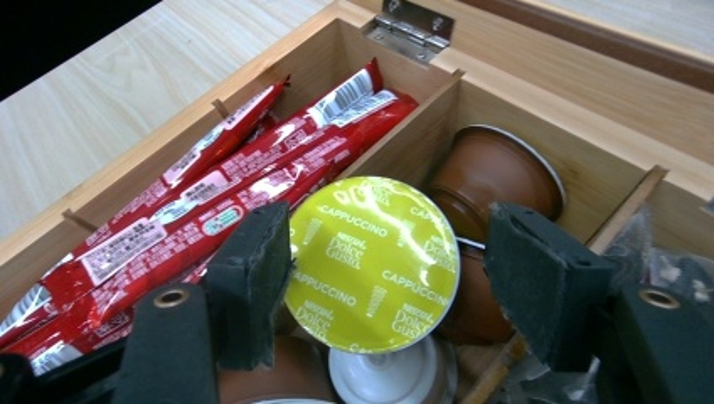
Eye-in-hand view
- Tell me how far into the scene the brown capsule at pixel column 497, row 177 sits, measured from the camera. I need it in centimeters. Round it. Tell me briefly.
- Roughly 13cm from the viewpoint.
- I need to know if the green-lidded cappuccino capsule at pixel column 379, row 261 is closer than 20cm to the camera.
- Yes.
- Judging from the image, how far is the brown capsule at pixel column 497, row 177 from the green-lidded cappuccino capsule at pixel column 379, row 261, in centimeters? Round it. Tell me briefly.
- Roughly 6cm.
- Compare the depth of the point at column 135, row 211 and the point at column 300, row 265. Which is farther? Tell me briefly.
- I'd go with the point at column 135, row 211.
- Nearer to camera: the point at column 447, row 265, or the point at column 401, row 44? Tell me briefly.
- I'd say the point at column 447, row 265.
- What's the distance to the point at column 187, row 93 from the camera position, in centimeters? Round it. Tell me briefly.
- Somewhere near 28cm.
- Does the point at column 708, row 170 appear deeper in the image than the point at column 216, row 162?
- No.
